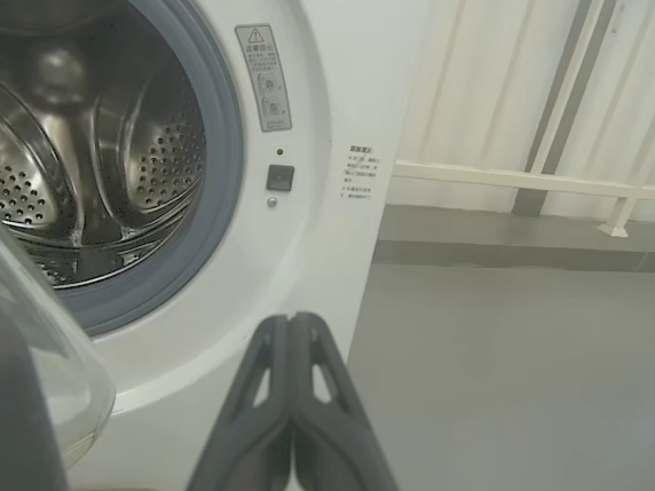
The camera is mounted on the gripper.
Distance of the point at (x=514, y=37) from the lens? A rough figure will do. Roughly 5ft from the viewpoint.
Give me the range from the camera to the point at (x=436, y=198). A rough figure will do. I'd estimate 5ft.
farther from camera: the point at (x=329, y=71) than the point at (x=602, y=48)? no
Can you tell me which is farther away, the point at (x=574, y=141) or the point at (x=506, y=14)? The point at (x=574, y=141) is more distant.
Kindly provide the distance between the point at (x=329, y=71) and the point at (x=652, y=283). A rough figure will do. Looks like 5ft.
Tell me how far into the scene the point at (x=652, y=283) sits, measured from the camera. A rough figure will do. Estimated at 5ft.
